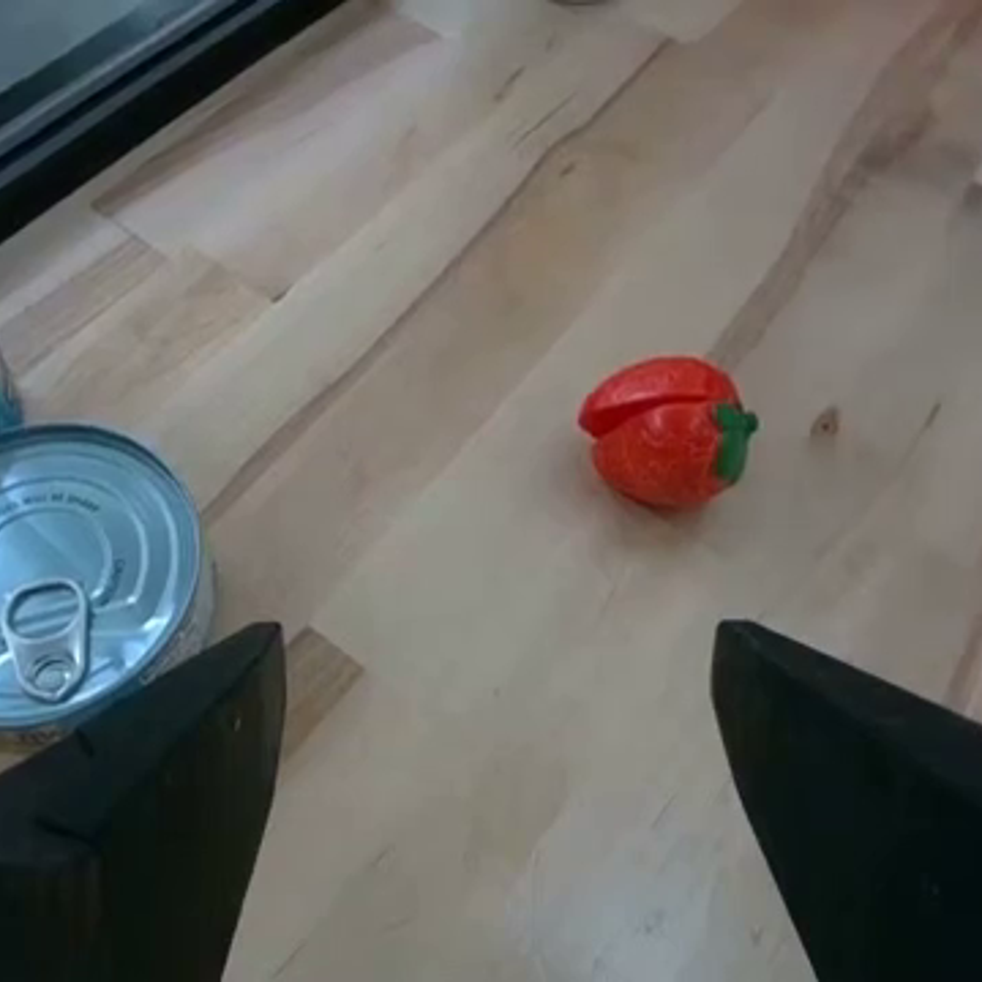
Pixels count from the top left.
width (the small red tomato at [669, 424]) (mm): 45
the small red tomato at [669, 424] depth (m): 0.252
